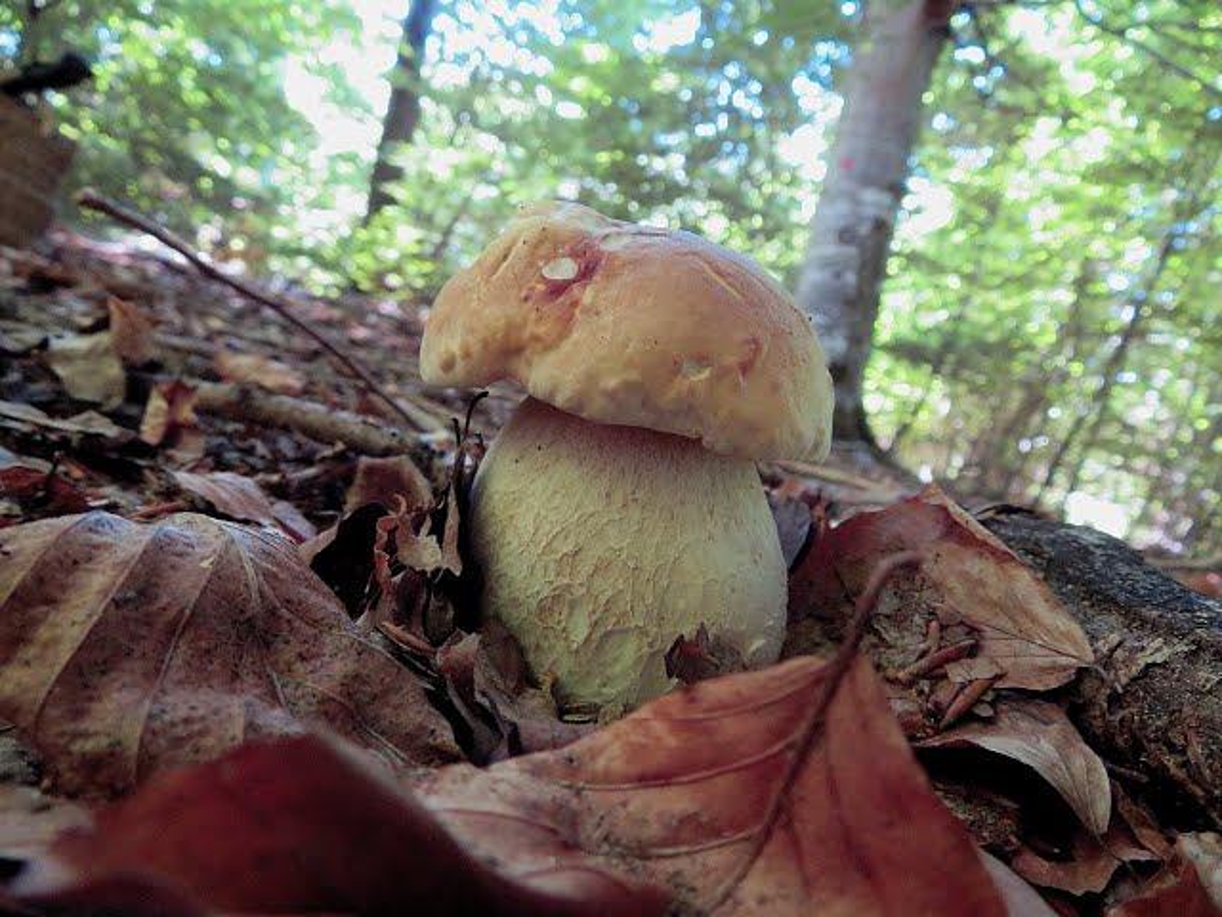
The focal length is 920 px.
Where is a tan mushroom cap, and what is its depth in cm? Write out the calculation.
Position in the image: (634, 333)
Endpoints: (447, 283), (829, 386)
Size in pixels = √((829 − 447)² + (386 − 283)²) = 396 px
Physical size ≈ 7.2 cm
Distance = focal length × physical size ÷ size in pixels = 920 × 7.2 ÷ 396 = 16.7 cm
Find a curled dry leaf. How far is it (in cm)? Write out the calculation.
Position in the image: (955, 587)
Endpoints: (829, 533), (1093, 656)
Size in pixels = √((1093 − 829)² + (656 − 533)²) = 291 px
Physical size ≈ 6.3 cm
Distance = focal length × physical size ÷ size in pixels = 920 × 6.3 ÷ 291 = 19.9 cm
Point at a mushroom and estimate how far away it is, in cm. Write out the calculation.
Position in the image: (627, 444)
Endpoints: (600, 214), (653, 692)
Size in pixels = √((653 − 600)² + (692 − 214)²) = 481 px
Physical size ≈ 9.4 cm
Distance = focal length × physical size ÷ size in pixels = 920 × 9.4 ÷ 481 = 18.0 cm
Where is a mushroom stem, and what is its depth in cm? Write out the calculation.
Position in the image: (621, 551)
Endpoints: (476, 490), (781, 616)
Size in pixels = √((781 − 476)² + (616 − 490)²) = 330 px
Physical size ≈ 6.7 cm
Distance = focal length × physical size ÷ size in pixels = 920 × 6.7 ÷ 330 = 18.7 cm
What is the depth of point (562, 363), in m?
0.16
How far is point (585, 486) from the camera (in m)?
0.19
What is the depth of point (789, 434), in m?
0.17
